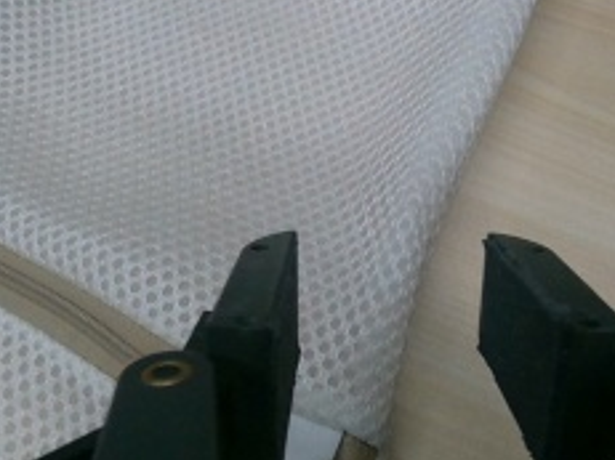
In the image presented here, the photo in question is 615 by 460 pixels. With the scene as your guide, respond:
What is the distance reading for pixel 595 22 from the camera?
0.198 metres

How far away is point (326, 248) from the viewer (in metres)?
0.160

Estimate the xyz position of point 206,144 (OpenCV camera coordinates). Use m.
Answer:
(-0.030, -0.026, 0.178)

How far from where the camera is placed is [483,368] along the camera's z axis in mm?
154

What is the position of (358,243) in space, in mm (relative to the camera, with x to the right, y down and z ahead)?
(14, 4, 158)

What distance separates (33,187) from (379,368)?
0.367 feet

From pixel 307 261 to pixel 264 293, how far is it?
0.250 ft

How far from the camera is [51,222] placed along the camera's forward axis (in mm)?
166

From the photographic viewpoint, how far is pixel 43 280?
158mm

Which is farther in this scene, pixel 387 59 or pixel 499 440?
pixel 387 59

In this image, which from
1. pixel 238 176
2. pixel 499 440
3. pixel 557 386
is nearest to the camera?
pixel 557 386

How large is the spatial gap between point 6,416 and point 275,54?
12.8 cm

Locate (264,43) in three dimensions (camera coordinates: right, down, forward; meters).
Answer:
(-0.014, -0.061, 0.191)

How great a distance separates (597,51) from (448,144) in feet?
0.244

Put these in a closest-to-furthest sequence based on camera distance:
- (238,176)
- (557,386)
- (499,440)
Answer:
(557,386) < (499,440) < (238,176)

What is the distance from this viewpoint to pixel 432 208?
0.159 meters

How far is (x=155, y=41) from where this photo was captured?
0.193m

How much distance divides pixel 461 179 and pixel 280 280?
107 mm

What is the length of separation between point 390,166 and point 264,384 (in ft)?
0.351

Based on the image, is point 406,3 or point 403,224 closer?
point 403,224

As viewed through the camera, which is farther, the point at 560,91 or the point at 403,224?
the point at 560,91

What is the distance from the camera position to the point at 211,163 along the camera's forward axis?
0.576ft

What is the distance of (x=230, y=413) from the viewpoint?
76 millimetres
